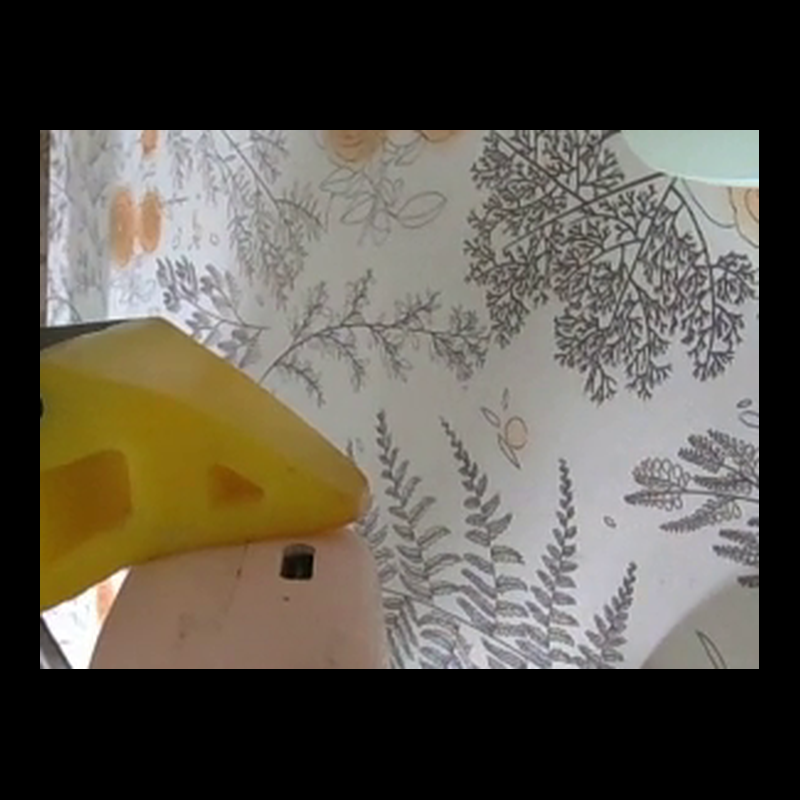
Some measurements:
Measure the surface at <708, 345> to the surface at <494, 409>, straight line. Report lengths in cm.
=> about 6.1 centimetres
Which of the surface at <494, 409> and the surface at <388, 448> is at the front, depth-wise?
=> the surface at <494, 409>
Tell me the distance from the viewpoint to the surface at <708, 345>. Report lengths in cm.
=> about 18.8 centimetres
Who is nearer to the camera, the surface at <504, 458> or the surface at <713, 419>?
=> the surface at <713, 419>
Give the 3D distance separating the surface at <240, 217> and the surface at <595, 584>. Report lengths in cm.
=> about 20.2 centimetres
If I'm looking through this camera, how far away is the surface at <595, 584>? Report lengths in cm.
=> about 21.1 centimetres
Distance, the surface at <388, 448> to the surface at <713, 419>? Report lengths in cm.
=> about 10.7 centimetres
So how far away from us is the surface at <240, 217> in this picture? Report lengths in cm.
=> about 35.2 centimetres
